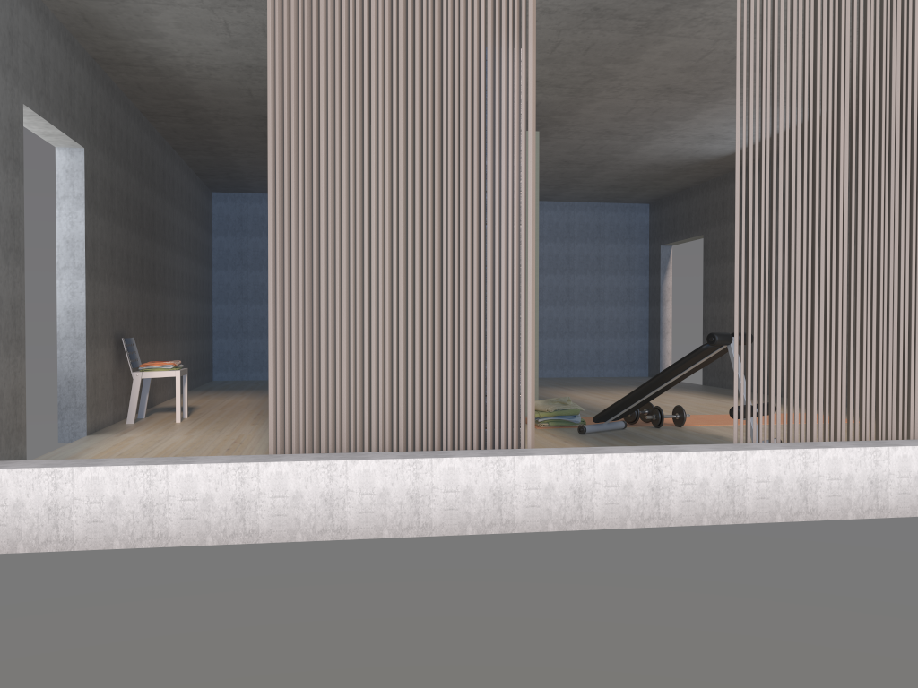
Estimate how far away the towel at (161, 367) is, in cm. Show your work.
Opposite edges: (139, 368), (184, 366)
Physical size ≈ 37.8 cm
Size in the image = √((184 - 139)² + (368 - 366)²) = 45 px
Focal length ≈ 800 px
Distance = focal length × physical size / size in the image = 800 × 37.8 / 45 = 672.0 cm
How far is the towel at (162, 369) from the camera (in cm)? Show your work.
Opposite edges: (140, 370), (184, 367)
Physical size ≈ 36.6 cm
Size in the image = √((184 - 140)² + (370 - 367)²) = 44 px
Distance = focal length × physical size / size in the image = 800 × 36.6 / 44 = 665.5 cm
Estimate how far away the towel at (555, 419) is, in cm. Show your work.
Opposite edges: (535, 419), (581, 419)
Physical size ≈ 36.6 cm
Size in the image = 581 - 535 = 46 px
Distance = focal length × physical size / size in the image = 800 × 36.6 / 46 = 636.5 cm
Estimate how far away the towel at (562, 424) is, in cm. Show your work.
Opposite edges: (535, 423), (584, 423)
Physical size ≈ 39.2 cm
Size in the image = 584 - 535 = 49 px
Distance = focal length × physical size / size in the image = 800 × 39.2 / 49 = 640.0 cm
